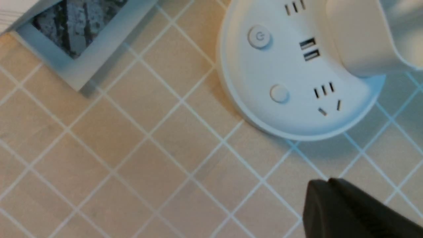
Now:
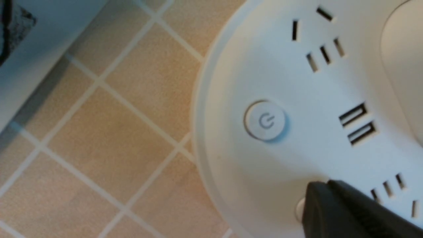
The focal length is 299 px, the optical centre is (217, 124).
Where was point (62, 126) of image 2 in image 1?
[148, 47]
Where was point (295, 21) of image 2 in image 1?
out of view
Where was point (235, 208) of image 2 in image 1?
[241, 87]
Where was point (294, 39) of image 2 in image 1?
out of view
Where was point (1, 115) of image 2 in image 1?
[117, 38]
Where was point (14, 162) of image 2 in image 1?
[121, 65]
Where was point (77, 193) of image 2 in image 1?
[153, 86]
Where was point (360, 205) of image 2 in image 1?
on the gripper
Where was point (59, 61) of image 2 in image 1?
[149, 12]
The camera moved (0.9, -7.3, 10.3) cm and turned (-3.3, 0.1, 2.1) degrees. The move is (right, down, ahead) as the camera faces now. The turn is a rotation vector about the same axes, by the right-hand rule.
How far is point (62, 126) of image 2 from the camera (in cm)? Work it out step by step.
Match in image 1: (148, 47)
Lens distortion: small
Corrected for the turn = (148, 47) rotated by (3.3, -0.1, -2.1) degrees = (143, 31)
Parallax in y = 31 - 126 = -95 px
Pixels from centre = 31 - 124 = -93 px
Depth = (focal length * move down - pixels from centre * move ahead) / parallax = (299 * (-7.3) - (-93) * 10.3) / (-95) = (-2182.7 - (-957.9)) / (-95) = -1224.8 / (-95) = 12.9 cm
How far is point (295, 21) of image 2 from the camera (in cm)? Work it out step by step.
Match in image 1: out of view, so can't triangulate
Depth ~ 10.8 cm
